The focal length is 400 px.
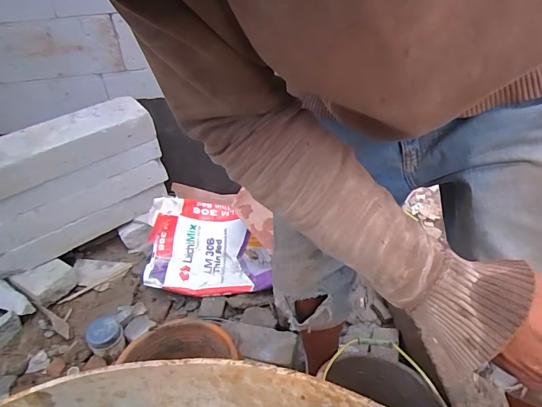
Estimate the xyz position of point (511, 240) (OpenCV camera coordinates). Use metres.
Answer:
(0.273, 0.042, 0.463)

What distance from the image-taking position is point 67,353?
110.5 cm

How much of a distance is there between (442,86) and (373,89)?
0.042 metres

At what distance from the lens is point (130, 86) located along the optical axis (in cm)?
143.5

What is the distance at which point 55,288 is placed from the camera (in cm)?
123.1

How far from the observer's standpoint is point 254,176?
35.2 centimetres

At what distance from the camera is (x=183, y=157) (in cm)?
154.4

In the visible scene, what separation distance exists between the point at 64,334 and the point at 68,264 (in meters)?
0.231

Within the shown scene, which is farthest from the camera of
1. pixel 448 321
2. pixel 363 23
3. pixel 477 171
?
pixel 477 171

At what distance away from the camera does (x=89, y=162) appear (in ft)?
3.977

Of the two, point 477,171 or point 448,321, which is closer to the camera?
point 448,321

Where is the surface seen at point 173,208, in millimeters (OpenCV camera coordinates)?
(-342, 19, 1406)

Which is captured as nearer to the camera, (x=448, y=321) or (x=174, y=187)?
(x=448, y=321)

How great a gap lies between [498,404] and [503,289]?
3.530 ft

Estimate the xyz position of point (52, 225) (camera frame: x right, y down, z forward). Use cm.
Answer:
(-65.2, 6.4, 118.6)

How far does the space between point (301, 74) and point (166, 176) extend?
1229mm

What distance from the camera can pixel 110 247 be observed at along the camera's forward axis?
142.8cm

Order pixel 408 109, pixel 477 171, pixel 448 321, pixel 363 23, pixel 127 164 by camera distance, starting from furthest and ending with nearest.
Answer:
pixel 127 164 → pixel 477 171 → pixel 448 321 → pixel 408 109 → pixel 363 23

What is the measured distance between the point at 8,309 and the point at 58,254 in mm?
227

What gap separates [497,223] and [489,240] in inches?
0.84

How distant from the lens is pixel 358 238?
1.061ft

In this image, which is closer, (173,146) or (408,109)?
(408,109)

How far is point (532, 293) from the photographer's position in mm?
282
